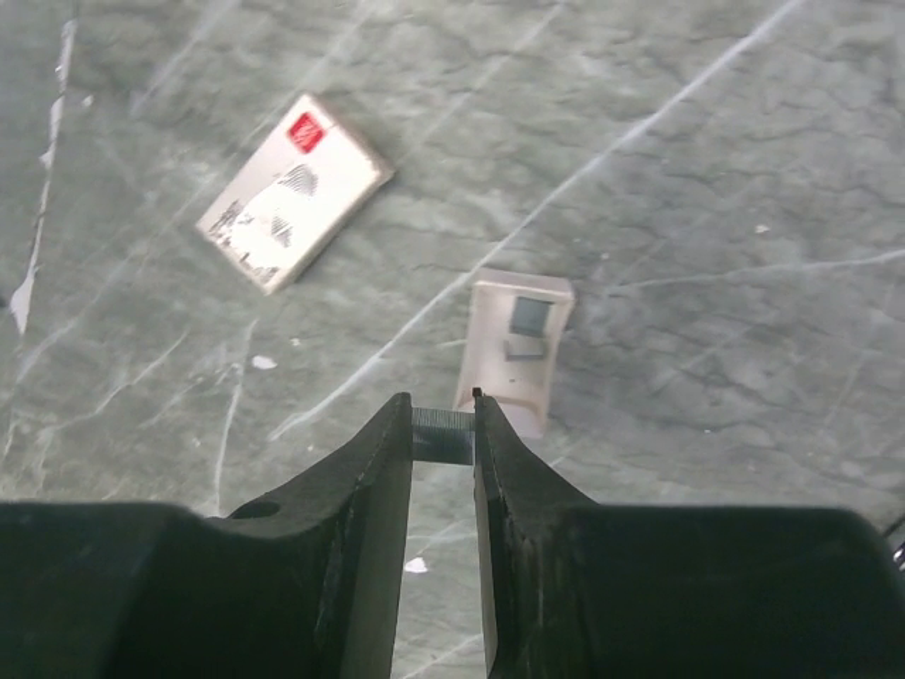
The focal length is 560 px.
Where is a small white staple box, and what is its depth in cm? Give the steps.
Position in the image: (313, 170)
Opposite edges: (230, 261), (350, 132)
Apparent size = √((350 − 230)² + (261 − 132)²) = 176 px
Actual size ≈ 5.3 cm
Distance = focal length × actual size / apparent size = 560 × 5.3 / 176 = 16.9 cm
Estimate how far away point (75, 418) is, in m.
0.214
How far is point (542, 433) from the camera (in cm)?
19.9
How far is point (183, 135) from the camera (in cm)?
17.0
